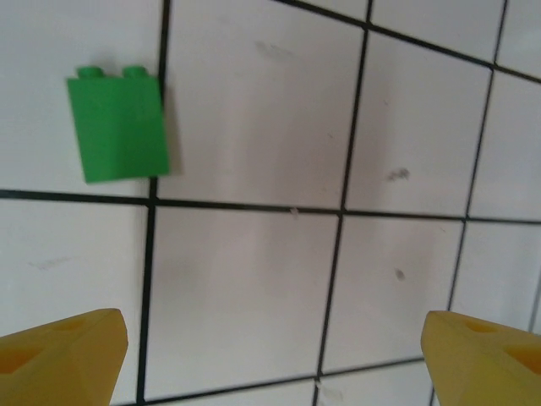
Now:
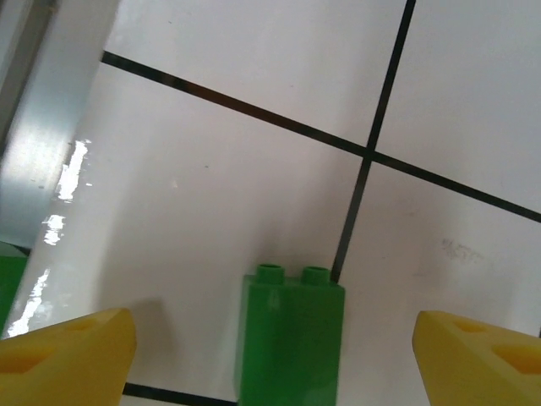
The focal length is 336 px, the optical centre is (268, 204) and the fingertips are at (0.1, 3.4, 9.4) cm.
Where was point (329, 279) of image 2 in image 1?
[150, 72]
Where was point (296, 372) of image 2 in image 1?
[126, 142]
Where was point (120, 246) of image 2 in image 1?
out of view
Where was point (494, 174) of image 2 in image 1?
out of view
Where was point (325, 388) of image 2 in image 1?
[154, 152]
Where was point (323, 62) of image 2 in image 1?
out of view
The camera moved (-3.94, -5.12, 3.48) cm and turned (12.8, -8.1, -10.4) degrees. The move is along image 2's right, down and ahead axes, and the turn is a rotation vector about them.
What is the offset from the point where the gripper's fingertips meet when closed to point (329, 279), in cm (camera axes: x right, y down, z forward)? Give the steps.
In image 1: (150, 72)
Lens distortion: small
Corrected for the turn = (150, 72) rotated by (-12.8, 8.1, 10.4) degrees = (223, 143)
Parallax in y = 143 - 279 = -136 px
Pixels from centre = 143 - 204 = -61 px
Depth = (focal length * move down - pixels from centre * move ahead) / parallax = (336 * (-5.12) - (-61) * 3.48) / (-136) = (-1720.32 - (-212.28)) / (-136) = -1508.04 / (-136) = 11.1 cm
Right of the camera = (x - centre x) * depth / focal length = (329 - 268) * 11.1 / 336 = 2.0 cm
Down from the camera = (y - centre y) * depth / focal length = (279 - 204) * 11.1 / 336 = 2.5 cm
Offset = (right, down, depth) - fingertips = (2.0, 2.5, 11.1) - (0.1, 3.4, 9.4) = (1.9, -0.9, 1.7) cm
Between the fingers? no
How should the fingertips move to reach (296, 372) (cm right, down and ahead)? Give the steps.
In image 1: (126, 142)
Lens distortion: small
Corrected for the turn = (126, 142) rotated by (-12.8, 8.1, 10.4) degrees = (187, 200)
Parallax in y = 200 - 372 = -172 px
Pixels from centre = 200 - 204 = -4 px
Depth = (focal length * move down - pixels from centre * move ahead) / parallax = (336 * (-5.12) - (-4) * 3.48) / (-172) = (-1720.32 - (-13.92)) / (-172) = -1706.4 / (-172) = 9.9 cm
Right of the camera = (x - centre x) * depth / focal length = (296 - 268) * 9.9 / 336 = 0.8 cm
Down from the camera = (y - centre y) * depth / focal length = (372 - 204) * 9.9 / 336 = 5.0 cm
Offset = (right, down, depth) - fingertips = (0.8, 5.0, 9.9) - (0.1, 3.4, 9.4) = (0.7, 1.6, 0.5) cm
Between the fingers? maybe
